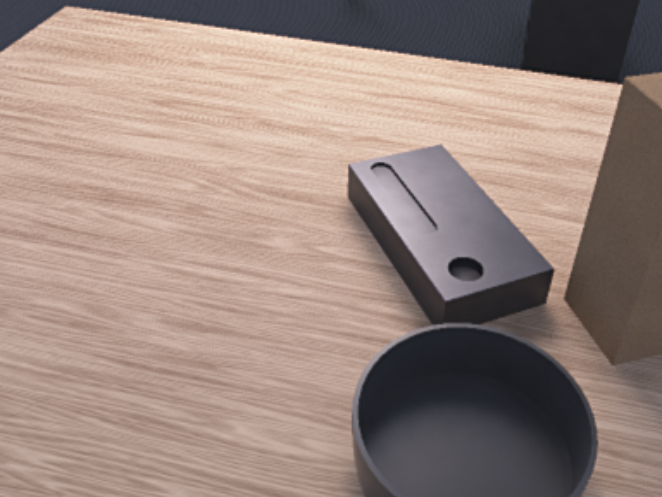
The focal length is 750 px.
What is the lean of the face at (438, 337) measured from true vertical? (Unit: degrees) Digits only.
3
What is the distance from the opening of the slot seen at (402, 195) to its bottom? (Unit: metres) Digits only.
0.004
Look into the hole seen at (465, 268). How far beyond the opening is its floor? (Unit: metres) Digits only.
0.010
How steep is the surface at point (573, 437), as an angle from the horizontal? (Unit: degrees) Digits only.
83
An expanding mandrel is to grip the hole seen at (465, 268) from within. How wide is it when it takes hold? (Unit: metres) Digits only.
0.027
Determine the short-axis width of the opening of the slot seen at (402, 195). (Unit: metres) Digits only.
0.019
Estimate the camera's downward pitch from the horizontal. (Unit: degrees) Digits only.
41
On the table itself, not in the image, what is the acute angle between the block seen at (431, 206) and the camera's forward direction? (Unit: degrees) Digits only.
22
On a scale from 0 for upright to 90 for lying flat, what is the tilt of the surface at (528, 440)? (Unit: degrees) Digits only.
90
